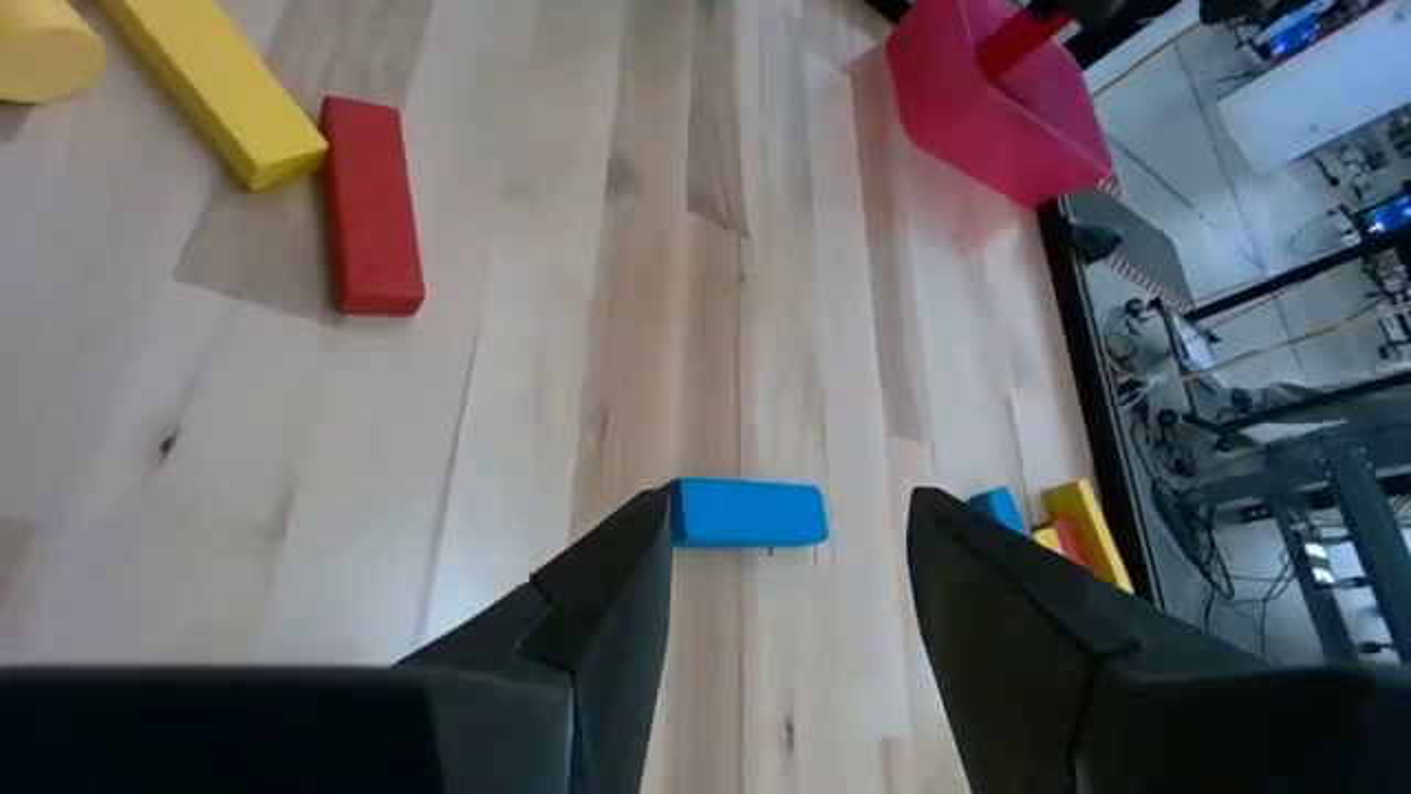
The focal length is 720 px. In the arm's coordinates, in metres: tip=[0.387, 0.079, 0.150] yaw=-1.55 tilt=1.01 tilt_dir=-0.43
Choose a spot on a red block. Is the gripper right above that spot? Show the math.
Red block: pixel (380, 287)
Where the gripper would land: (465, 659)
Gap right in the image ≈ -0.053 m
Gap up in the image ≈ 0.106 m
Image right, in the arm's axes = (cos(yaw), sin(yaw)) = (cos(-1.55), sin(-1.55)) = (0.021, -1.000)
Image up, in the arm's axes = (-sin(yaw), cos(yaw)) = (1.000, 0.021)
Move = gap right × image right + gap up × image up = -0.053 × (0.021, -1.000) + 0.106 × (1.000, 0.021) = (0.105, 0.055) m
Target = tip + move = (0.387, 0.079) + (0.105, 0.055) = (0.492, 0.134) m
Length of the move = √(0.105² + 0.055²) = 0.119 m
Lined up (within 0.02 m)? 0.119 ≥ 0.02, so no
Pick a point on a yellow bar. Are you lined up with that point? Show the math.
Yellow bar: pixel (1070, 499)
Where the gripper would land: (465, 659)
Gap right in the image ≈ 0.354 m
Gap up in the image ≈ 0.129 m
Image right, in the arm's axes = (cos(yaw), sin(yaw)) = (cos(-1.55), sin(-1.55)) = (0.021, -1.000)
Image up, in the arm's axes = (-sin(yaw), cos(yaw)) = (1.000, 0.021)
Move = gap right × image right + gap up × image up = 0.354 × (0.021, -1.000) + 0.129 × (1.000, 0.021) = (0.136, -0.351) m
Target = tip + move = (0.387, 0.079) + (0.136, -0.351) = (0.523, -0.272) m
Length of the move = √(0.136² + (-0.351)²) = 0.376 m
Lined up (within 0.02 m)? 0.376 ≥ 0.02, so no
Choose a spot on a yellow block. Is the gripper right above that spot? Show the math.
Yellow block: pixel (188, 40)
Where the gripper would land: (465, 659)
Gap right in the image ≈ -0.124 m
Gap up in the image ≈ 0.165 m
Image right, in the arm's axes = (cos(yaw), sin(yaw)) = (cos(-1.55), sin(-1.55)) = (0.021, -1.000)
Image up, in the arm's axes = (-sin(yaw), cos(yaw)) = (1.000, 0.021)
Move = gap right × image right + gap up × image up = -0.124 × (0.021, -1.000) + 0.165 × (1.000, 0.021) = (0.162, 0.127) m
Target = tip + move = (0.387, 0.079) + (0.162, 0.127) = (0.549, 0.206) m
Length of the move = √(0.162² + 0.127²) = 0.206 m
Lined up (within 0.02 m)? 0.206 ≥ 0.02, so no
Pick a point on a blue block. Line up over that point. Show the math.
Blue block: pixel (733, 514)
Where the gripper would land: (465, 659)
Gap right in the image ≈ 0.090 m
Gap up in the image ≈ 0.062 m
Image right, in the arm's axes = (cos(yaw), sin(yaw)) = (cos(-1.55), sin(-1.55)) = (0.021, -1.000)
Image up, in the arm's axes = (-sin(yaw), cos(yaw)) = (1.000, 0.021)
Move = gap right × image right + gap up × image up = 0.090 × (0.021, -1.000) + 0.062 × (1.000, 0.021) = (0.064, -0.089) m
Target = tip + move = (0.387, 0.079) + (0.064, -0.089) = (0.451, -0.010) m
Length of the move = √(0.064² + (-0.089)²) = 0.110 m
Lined up before moving (within 0.02 m)? 0.110 ≥ 0.02, so no
